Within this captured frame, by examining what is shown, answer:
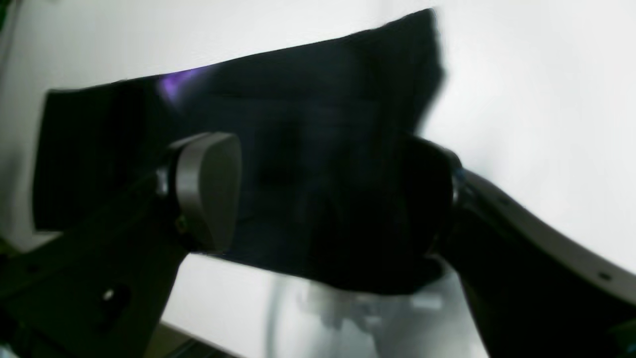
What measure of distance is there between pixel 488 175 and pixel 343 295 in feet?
0.467

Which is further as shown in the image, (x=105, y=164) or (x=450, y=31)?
(x=105, y=164)

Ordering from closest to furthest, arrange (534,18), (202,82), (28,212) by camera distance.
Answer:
1. (534,18)
2. (202,82)
3. (28,212)

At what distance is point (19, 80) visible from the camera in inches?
16.95

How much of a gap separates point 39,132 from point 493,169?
0.582 metres

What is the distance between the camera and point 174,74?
29.2cm

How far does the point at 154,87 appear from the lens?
304 mm

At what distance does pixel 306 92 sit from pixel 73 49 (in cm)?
37.4

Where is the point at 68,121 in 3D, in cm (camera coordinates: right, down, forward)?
(-34.3, -7.9, 36.9)

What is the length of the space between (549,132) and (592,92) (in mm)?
32

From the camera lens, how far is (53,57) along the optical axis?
390mm

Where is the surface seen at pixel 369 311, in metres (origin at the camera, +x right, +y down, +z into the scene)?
(0.041, 0.105, 0.216)

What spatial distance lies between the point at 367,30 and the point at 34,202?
0.528 metres

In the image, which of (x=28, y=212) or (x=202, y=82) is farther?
(x=28, y=212)

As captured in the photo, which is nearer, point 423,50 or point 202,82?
point 423,50

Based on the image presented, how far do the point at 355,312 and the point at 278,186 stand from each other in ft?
0.401

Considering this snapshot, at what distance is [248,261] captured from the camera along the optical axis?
0.256 m

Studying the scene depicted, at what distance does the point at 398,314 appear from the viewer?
208 millimetres

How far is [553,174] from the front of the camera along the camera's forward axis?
0.169m

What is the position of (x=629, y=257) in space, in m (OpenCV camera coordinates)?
(0.181, 0.045, 0.155)

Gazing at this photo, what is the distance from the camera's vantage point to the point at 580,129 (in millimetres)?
164

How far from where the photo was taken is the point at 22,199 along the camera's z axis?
1.418ft

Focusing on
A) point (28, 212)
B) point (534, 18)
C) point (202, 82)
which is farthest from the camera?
point (28, 212)
